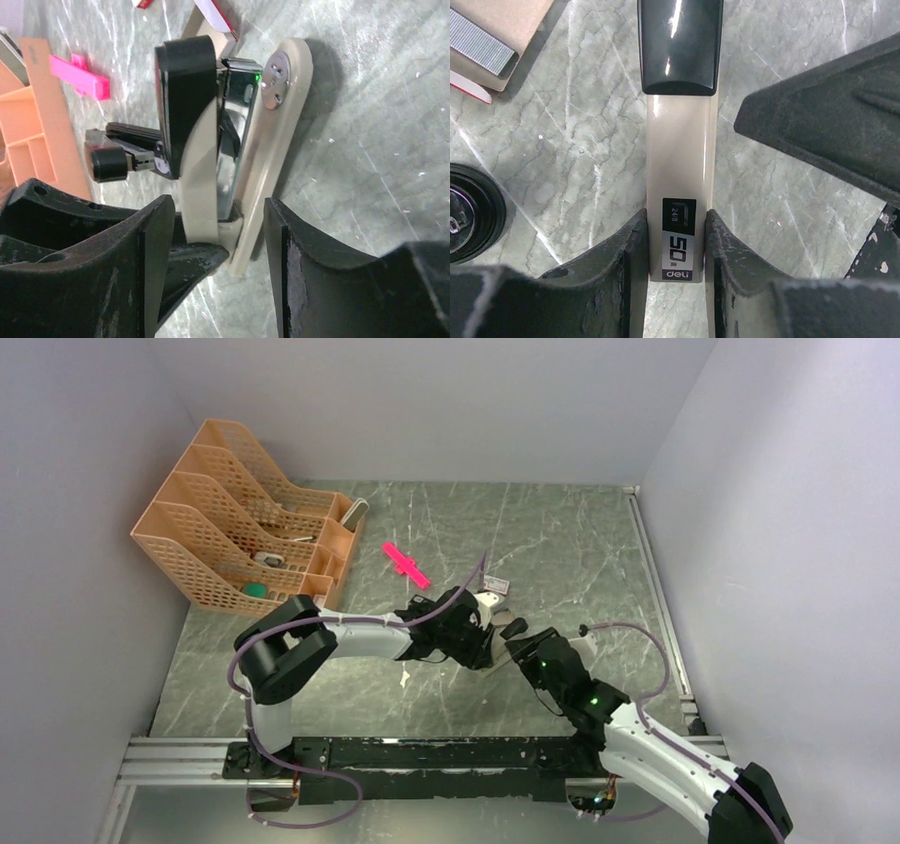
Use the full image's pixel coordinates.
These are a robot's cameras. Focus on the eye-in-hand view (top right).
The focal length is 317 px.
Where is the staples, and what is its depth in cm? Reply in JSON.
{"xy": [459, 32], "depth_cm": 11.8}
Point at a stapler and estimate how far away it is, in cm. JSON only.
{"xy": [681, 146], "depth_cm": 11.5}
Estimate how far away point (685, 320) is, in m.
0.18
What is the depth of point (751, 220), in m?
0.19
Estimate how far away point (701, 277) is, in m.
0.13
